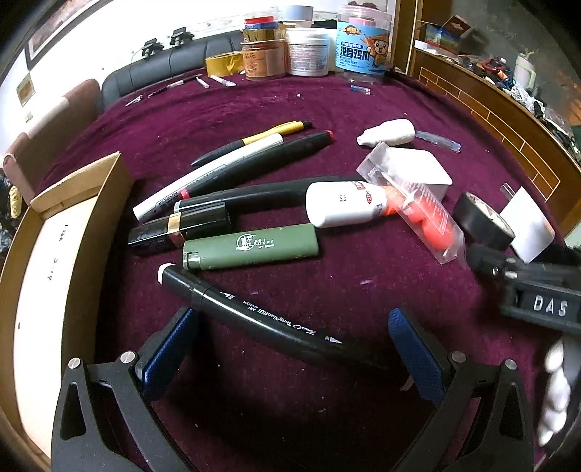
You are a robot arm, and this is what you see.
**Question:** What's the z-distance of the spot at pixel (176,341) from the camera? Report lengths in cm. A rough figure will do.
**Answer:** Around 8 cm.

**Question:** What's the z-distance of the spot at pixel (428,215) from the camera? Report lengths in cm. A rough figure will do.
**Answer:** Around 12 cm.

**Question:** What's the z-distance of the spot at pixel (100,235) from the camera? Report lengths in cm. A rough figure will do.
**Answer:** Around 12 cm.

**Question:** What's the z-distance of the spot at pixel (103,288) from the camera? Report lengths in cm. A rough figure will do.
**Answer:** Around 11 cm.

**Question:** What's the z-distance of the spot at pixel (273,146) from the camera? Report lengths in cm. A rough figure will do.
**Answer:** Around 18 cm.

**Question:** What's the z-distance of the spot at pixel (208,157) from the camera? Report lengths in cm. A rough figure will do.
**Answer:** Around 17 cm.

